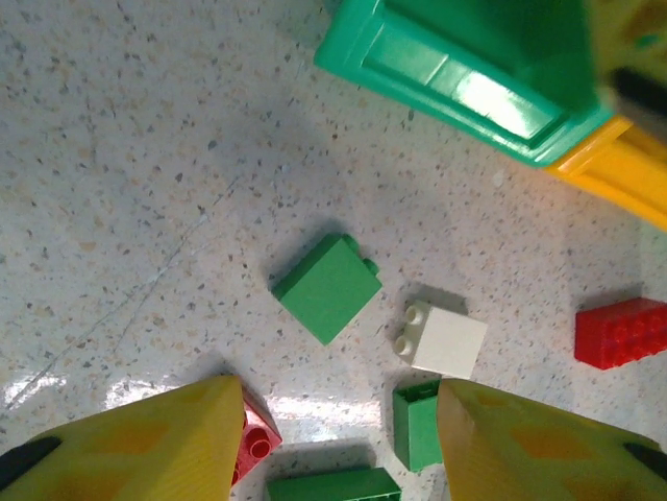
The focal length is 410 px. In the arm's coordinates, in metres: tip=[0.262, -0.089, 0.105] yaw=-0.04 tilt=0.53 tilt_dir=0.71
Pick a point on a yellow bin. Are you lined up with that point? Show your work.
Yellow bin: at (619, 164)
Spot straight below the gripper: (254, 302)
Gap right in the image ≈ 0.169 m
Gap up in the image ≈ 0.063 m
Image right, in the arm's axes = (cos(yaw), sin(yaw)) = (cos(-0.04), sin(-0.04)) = (0.999, -0.040)
Image up, in the arm's axes = (-sin(yaw), cos(yaw)) = (0.040, 0.999)
Move = gap right · image right + gap up · image up = 0.169 · (0.999, -0.040) + 0.063 · (0.040, 0.999) = (0.171, 0.056) m
Target = tip + move = (0.262, -0.089) + (0.171, 0.056) = (0.433, -0.033) m
Distance to move = √(0.171² + 0.056²) = 0.180 m
Lined up (within 0.02 m)? 0.180 ≥ 0.02, so no
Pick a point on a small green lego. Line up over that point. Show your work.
Small green lego: at (331, 284)
Spot straight below the gripper: (254, 302)
Gap right in the image ≈ 0.031 m
Gap up in the image ≈ 0.009 m
Image right, in the arm's axes = (cos(yaw), sin(yaw)) = (cos(-0.04), sin(-0.04)) = (0.999, -0.040)
Image up, in the arm's axes = (-sin(yaw), cos(yaw)) = (0.040, 0.999)
Move = gap right · image right + gap up · image up = 0.031 · (0.999, -0.040) + 0.009 · (0.040, 0.999) = (0.031, 0.008) m
Target = tip + move = (0.262, -0.089) + (0.031, 0.008) = (0.293, -0.081) m
Distance to move = √(0.031² + 0.008²) = 0.032 m
Lined up before moving (within 0.02 m)? 0.032 ≥ 0.02, so no
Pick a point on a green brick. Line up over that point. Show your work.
Green brick: at (418, 451)
Spot straight below the gripper: (254, 302)
Gap right in the image ≈ 0.079 m
Gap up in the image ≈ -0.082 m
Image right, in the arm's axes = (cos(yaw), sin(yaw)) = (cos(-0.04), sin(-0.04)) = (0.999, -0.040)
Image up, in the arm's axes = (-sin(yaw), cos(yaw)) = (0.040, 0.999)
Move = gap right · image right + gap up · image up = 0.079 · (0.999, -0.040) + (-0.082) · (0.040, 0.999) = (0.076, -0.085) m
Target = tip + move = (0.262, -0.089) + (0.076, -0.085) = (0.338, -0.174) m
Distance to move = √(0.076² + (-0.085)²) = 0.114 m
Lined up before moving (within 0.02 m)? 0.114 ≥ 0.02, so no
